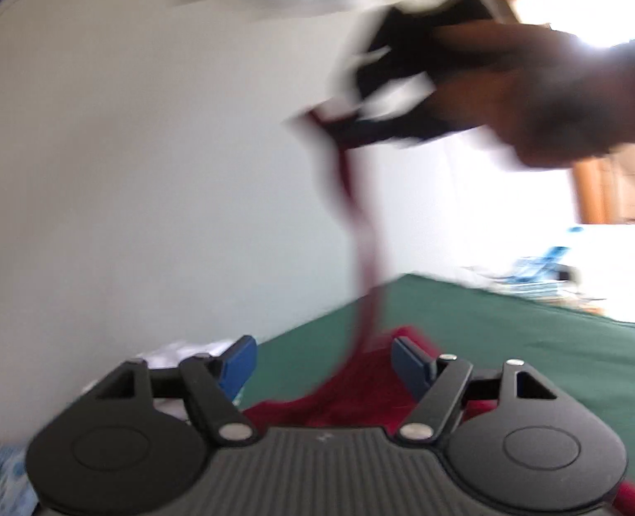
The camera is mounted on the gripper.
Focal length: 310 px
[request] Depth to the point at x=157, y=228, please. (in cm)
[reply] Depth: 54.6 cm.
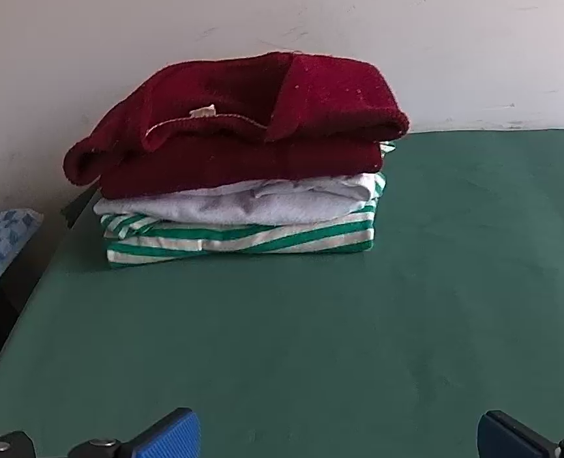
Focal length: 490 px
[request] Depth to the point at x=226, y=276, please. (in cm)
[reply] Depth: 42.7 cm.
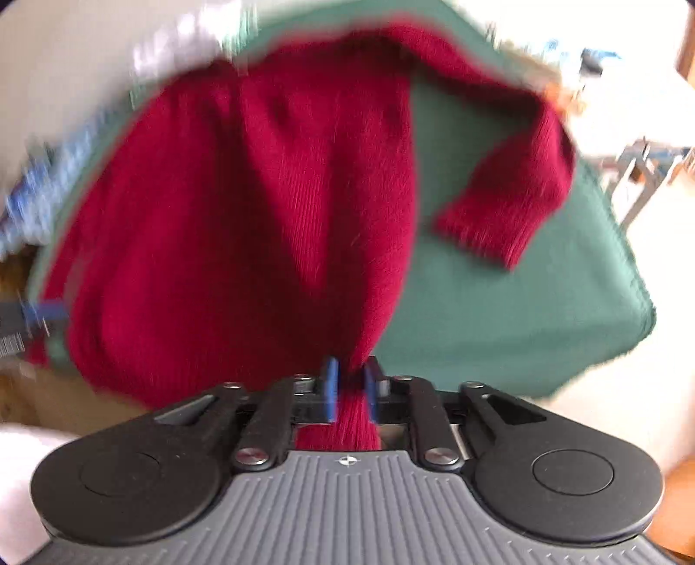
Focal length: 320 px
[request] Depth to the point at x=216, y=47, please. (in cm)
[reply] Depth: 41.0 cm.
